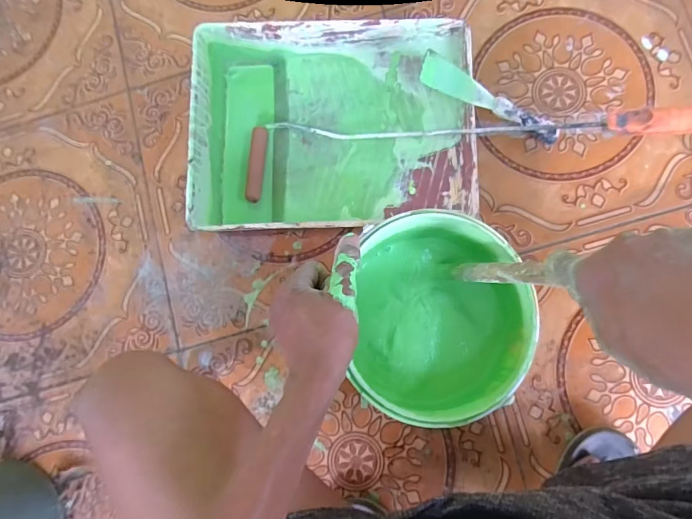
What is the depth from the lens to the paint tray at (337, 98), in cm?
56.1
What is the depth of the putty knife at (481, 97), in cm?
54.3
